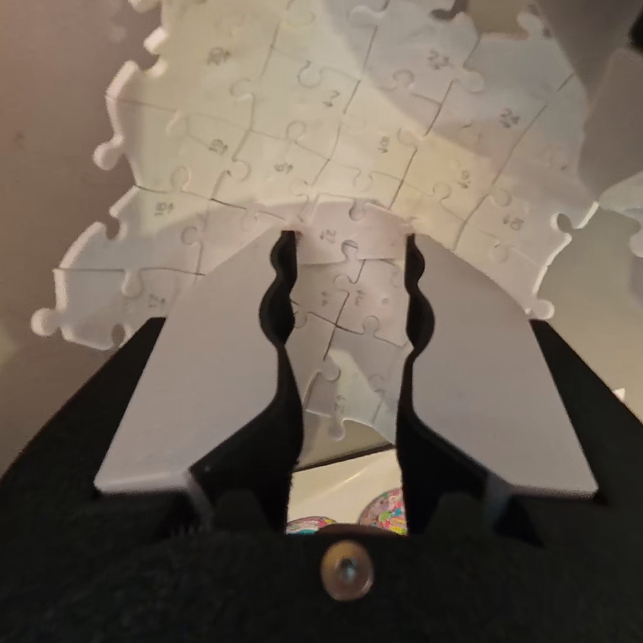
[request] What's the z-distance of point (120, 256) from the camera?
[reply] 10 centimeters
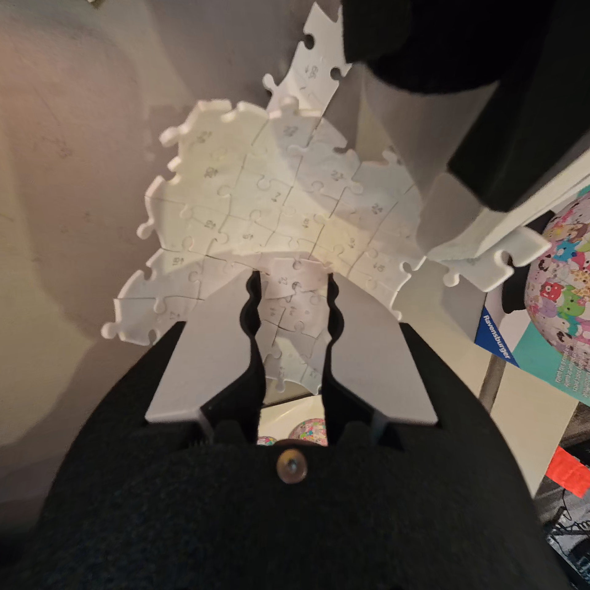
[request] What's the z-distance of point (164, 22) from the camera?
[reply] 11 centimeters
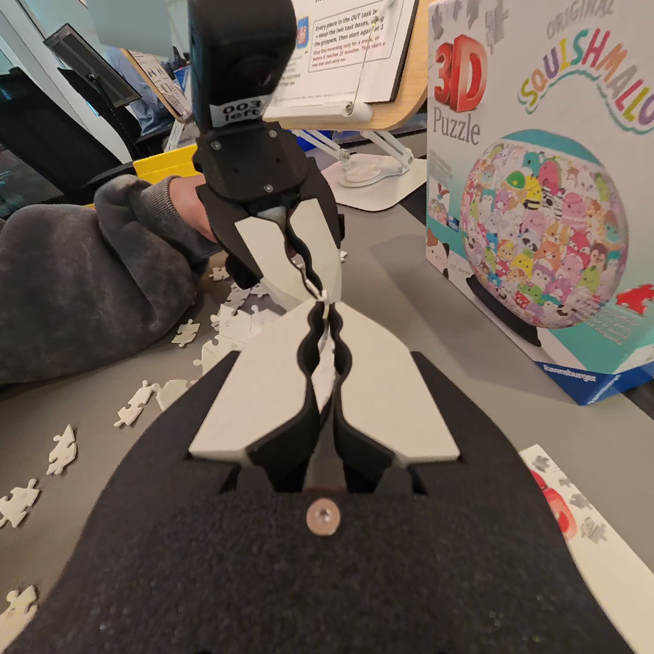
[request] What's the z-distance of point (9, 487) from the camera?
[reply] 24 centimeters
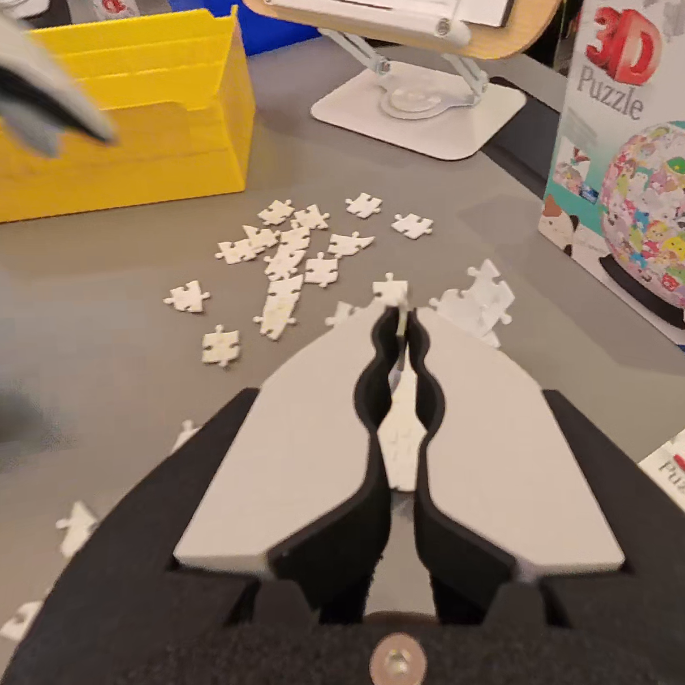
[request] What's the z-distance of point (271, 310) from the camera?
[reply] 38 centimeters
